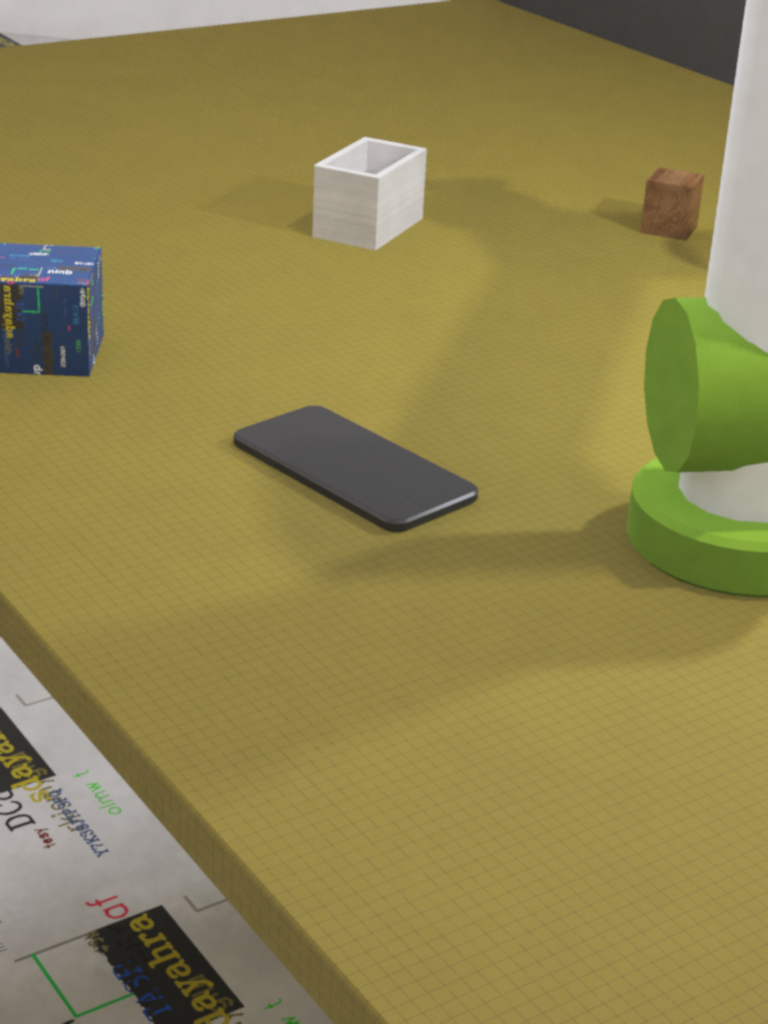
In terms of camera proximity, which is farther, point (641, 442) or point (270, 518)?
point (641, 442)

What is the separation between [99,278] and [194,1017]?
65.9 cm

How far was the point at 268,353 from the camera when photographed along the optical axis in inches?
50.26

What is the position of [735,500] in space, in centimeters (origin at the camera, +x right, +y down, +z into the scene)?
(19.4, -0.6, 101.1)

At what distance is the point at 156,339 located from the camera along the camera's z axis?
1.289 meters

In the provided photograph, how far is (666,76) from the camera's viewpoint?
1994mm

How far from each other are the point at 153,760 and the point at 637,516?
1.092 ft

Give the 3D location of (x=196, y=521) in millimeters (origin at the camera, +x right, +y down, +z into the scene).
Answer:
(-108, 5, 1058)

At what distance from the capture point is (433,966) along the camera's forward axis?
0.739 metres

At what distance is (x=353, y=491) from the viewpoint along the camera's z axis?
108.2 cm

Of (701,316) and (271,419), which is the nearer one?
(701,316)

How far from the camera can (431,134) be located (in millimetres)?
1760

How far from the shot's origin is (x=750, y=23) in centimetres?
91.3

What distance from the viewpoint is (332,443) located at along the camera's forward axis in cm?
113.7

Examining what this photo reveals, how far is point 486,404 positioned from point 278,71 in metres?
0.838
